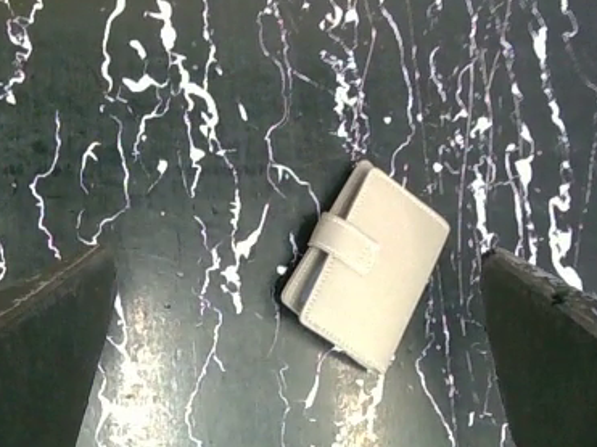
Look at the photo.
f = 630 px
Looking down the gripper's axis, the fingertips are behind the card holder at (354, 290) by 0.102 meters.
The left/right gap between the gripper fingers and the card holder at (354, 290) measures 0.032 meters right.
